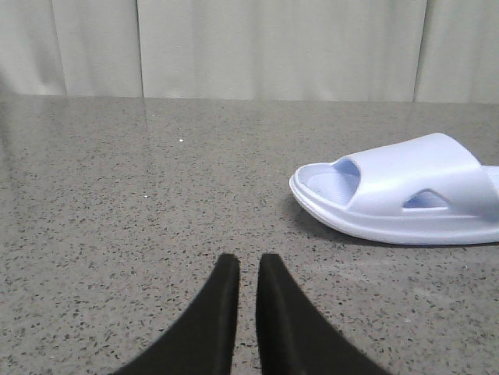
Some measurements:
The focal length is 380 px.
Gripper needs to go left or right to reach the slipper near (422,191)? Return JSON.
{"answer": "right"}
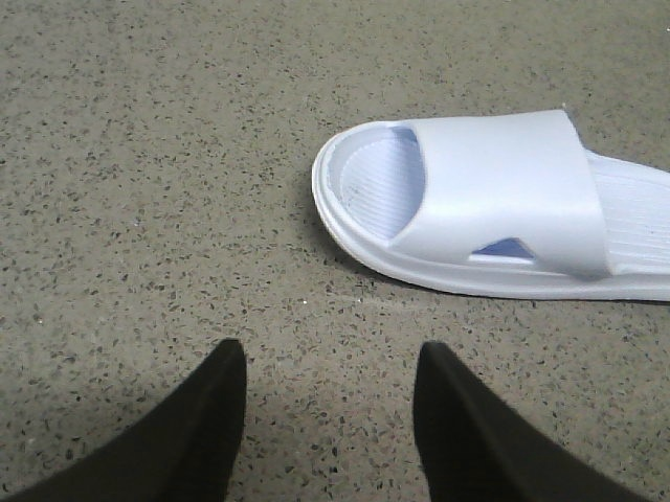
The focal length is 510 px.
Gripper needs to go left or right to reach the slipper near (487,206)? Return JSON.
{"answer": "right"}
